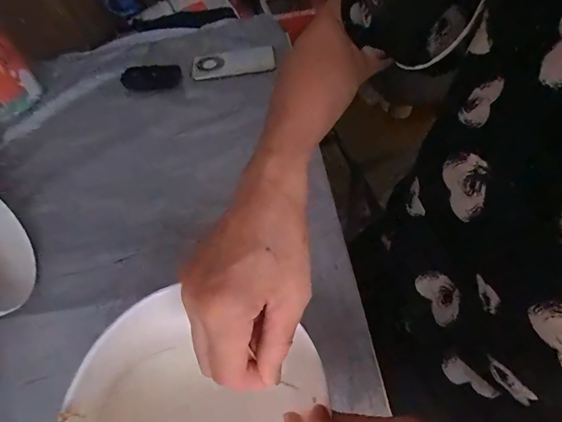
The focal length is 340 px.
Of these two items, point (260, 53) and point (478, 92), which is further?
point (260, 53)

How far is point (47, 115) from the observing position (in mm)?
622

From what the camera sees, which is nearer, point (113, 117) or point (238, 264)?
point (238, 264)

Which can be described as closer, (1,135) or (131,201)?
(131,201)

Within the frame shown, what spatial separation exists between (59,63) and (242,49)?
0.38 metres

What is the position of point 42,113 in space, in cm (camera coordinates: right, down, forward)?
(-43.3, -17.7, 62.5)

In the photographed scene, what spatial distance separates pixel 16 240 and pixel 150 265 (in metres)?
0.19

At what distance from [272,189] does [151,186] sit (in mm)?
354

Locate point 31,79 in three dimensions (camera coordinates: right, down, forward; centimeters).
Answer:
(-45.7, -24.0, 63.1)

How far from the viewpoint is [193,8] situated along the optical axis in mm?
1138

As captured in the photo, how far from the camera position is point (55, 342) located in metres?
0.39

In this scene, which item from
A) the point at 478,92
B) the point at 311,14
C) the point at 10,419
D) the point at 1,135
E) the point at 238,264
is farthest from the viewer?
the point at 311,14

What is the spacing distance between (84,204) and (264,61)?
441mm

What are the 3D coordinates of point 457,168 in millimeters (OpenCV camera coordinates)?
(133, -32, 258)

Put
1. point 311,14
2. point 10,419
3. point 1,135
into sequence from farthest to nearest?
1. point 311,14
2. point 1,135
3. point 10,419

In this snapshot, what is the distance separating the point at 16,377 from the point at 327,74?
0.45 metres

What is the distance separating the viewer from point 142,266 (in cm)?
44.2

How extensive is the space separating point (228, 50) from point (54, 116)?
350 mm

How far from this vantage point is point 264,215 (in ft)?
0.67

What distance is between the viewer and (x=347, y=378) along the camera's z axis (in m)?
0.35

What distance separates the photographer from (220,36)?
28.71 inches

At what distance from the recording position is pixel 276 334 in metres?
0.22

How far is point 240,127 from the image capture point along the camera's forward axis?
1.899 feet
